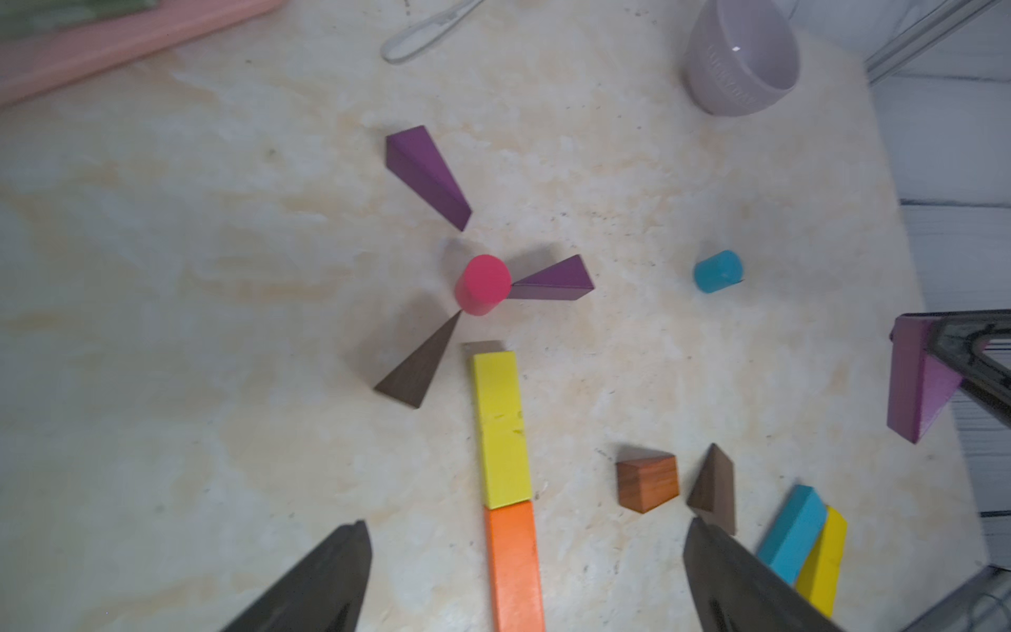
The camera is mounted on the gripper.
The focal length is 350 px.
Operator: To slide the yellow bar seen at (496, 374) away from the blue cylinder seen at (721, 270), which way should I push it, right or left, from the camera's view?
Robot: left
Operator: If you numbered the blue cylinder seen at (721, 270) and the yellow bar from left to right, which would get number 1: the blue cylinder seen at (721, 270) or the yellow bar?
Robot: the yellow bar
